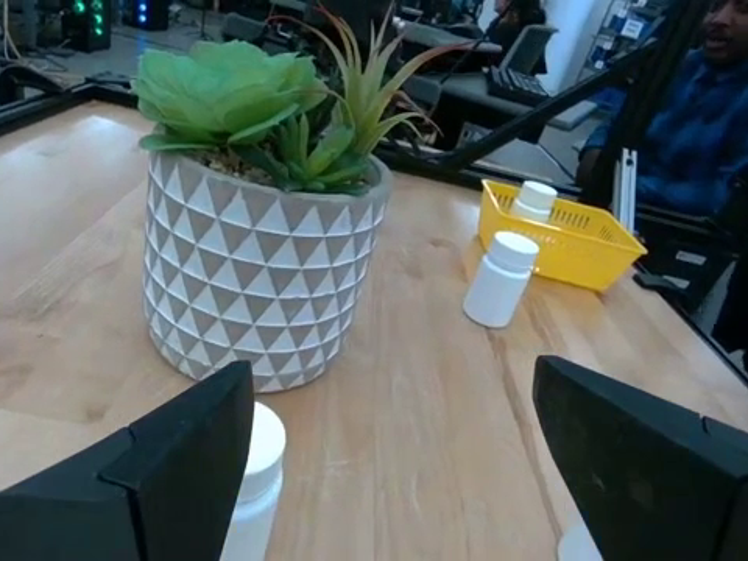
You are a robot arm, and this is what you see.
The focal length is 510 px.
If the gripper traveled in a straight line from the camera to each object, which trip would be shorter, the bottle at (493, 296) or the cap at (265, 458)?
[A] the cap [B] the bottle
[A]
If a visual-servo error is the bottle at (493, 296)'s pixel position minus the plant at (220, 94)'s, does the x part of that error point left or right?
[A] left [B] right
[B]
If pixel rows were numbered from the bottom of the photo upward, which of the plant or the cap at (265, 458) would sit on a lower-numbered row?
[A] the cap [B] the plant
[A]
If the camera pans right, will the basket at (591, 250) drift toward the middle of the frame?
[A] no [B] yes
[B]
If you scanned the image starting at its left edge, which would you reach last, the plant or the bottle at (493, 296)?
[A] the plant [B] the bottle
[B]
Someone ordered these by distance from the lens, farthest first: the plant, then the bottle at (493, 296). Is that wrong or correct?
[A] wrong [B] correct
[A]
